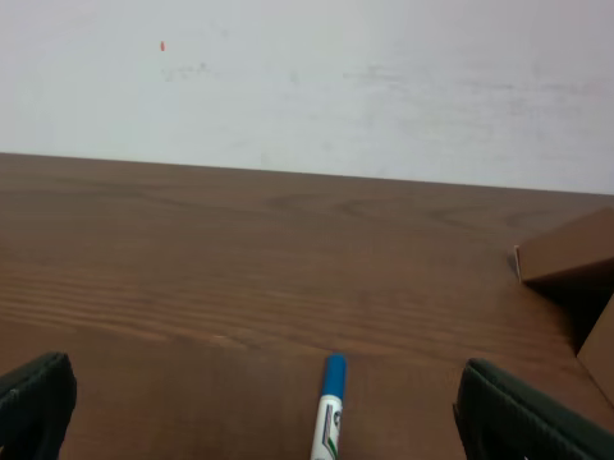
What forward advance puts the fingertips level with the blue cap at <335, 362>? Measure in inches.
6.4 inches along the approach axis.
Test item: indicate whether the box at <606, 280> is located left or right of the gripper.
right
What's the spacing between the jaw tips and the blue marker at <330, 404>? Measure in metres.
Something like 0.194 metres.
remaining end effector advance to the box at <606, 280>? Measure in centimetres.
20.7 centimetres from the fingertips.
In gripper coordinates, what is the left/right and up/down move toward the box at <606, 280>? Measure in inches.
The alignment correction needed for the box at <606, 280> in gripper coordinates is 10.8 inches to the right and 4.2 inches down.
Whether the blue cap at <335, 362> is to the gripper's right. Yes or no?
Yes
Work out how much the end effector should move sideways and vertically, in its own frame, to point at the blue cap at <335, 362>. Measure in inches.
Shift 2.1 inches to the right and 5.9 inches down.
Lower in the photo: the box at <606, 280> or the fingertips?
The fingertips are lower in the photo.
